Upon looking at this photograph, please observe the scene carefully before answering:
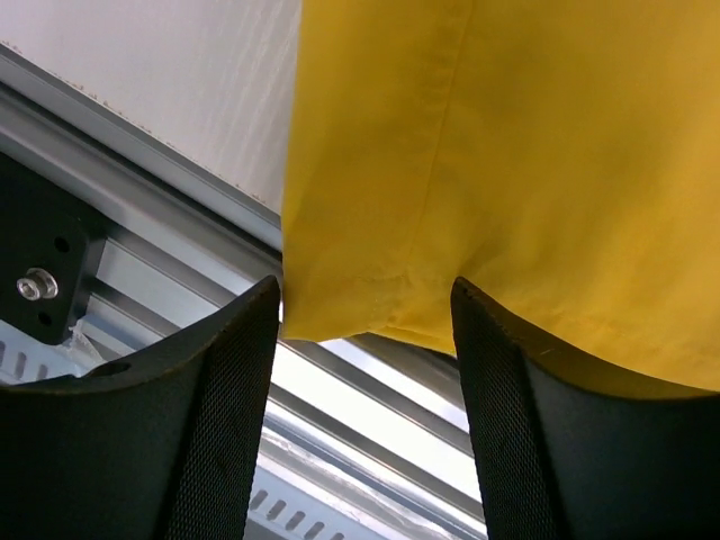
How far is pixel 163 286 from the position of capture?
182 millimetres

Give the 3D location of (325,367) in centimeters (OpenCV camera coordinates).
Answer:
(-1.5, 4.1, 18.2)

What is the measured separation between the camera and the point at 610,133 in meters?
0.13

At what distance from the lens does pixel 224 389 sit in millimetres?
96

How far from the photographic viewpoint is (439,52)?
5.10 inches

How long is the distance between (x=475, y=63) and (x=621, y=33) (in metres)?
0.04

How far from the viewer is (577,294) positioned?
0.15 meters

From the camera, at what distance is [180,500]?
7.8 centimetres

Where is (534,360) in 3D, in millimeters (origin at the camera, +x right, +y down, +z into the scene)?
(32, 17, 81)

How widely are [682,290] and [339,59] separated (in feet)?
0.43

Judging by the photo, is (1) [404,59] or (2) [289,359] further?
(2) [289,359]

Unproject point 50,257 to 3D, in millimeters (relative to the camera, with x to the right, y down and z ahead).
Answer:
(-122, -3, 171)

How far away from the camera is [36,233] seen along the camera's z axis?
0.17 m

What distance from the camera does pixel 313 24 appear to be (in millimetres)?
133

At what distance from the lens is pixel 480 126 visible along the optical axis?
0.14 m

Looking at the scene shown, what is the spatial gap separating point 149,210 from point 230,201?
32mm

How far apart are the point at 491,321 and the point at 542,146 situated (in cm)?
6.1

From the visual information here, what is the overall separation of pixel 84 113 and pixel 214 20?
0.06 meters

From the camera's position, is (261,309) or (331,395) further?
(331,395)

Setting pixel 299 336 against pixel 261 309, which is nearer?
pixel 261 309

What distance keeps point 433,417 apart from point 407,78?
0.13 metres
